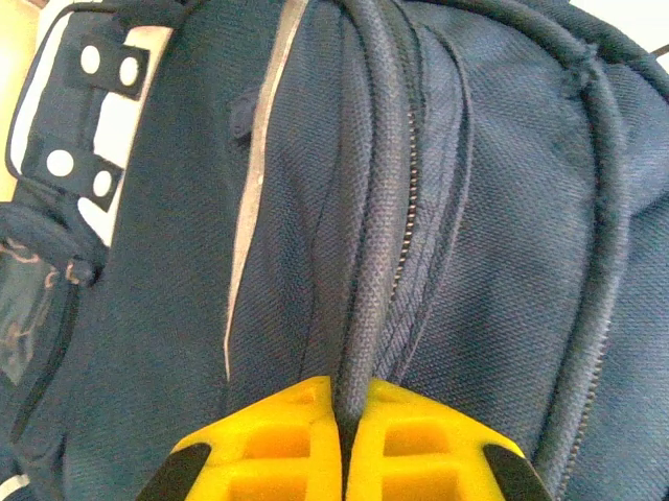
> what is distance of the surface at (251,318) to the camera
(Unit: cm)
11.4
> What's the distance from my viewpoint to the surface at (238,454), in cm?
6.3
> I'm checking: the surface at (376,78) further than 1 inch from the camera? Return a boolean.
true
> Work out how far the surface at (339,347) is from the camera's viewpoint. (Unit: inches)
3.1
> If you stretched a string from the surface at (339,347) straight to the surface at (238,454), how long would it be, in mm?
25
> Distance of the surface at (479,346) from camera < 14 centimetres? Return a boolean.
true
